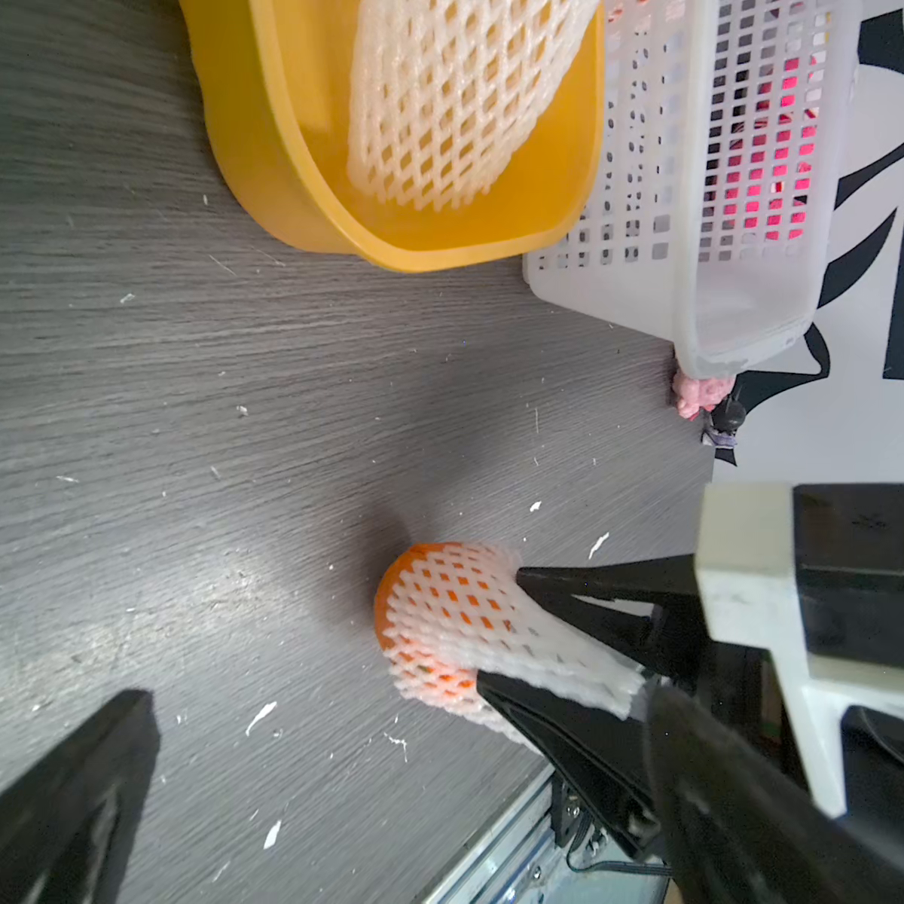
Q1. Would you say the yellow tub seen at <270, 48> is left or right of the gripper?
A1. left

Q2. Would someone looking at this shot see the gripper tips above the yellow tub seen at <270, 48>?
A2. nope

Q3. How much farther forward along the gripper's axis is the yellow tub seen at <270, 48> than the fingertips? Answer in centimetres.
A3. 7.8 cm

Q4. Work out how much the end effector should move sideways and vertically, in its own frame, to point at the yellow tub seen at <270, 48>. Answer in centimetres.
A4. left: 2.6 cm / up: 11.0 cm

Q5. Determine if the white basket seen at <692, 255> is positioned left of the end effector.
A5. nope

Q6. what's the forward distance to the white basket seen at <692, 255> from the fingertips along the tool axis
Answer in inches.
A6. 5.7 in

